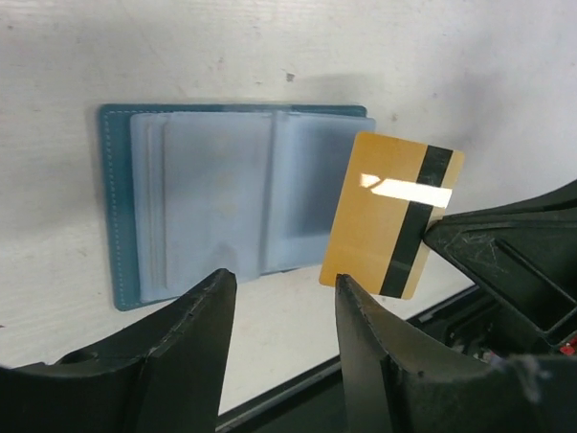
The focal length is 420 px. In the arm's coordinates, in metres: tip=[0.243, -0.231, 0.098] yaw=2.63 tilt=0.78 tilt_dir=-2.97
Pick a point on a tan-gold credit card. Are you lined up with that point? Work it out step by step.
Tan-gold credit card: at (402, 171)
Spot straight below the gripper: (189, 214)
Gap right in the picture ≈ 0.085 m
Gap up in the picture ≈ 0.022 m
Picture right, in the arm's axes = (cos(yaw), sin(yaw)) = (cos(2.63), sin(2.63)) = (-0.872, 0.490)
Picture up, in the arm's axes = (-sin(yaw), cos(yaw)) = (-0.490, -0.872)
Move = gap right * picture right + gap up * picture up = 0.085 * (-0.872, 0.490) + 0.022 * (-0.490, -0.872) = (-0.085, 0.022) m
Target = tip + move = (0.243, -0.231) + (-0.085, 0.022) = (0.158, -0.209) m
Distance to move = sqrt((-0.085)^2 + 0.022^2) = 0.088 m
Lined up (within 0.02 m)? 0.088 >= 0.02, so no
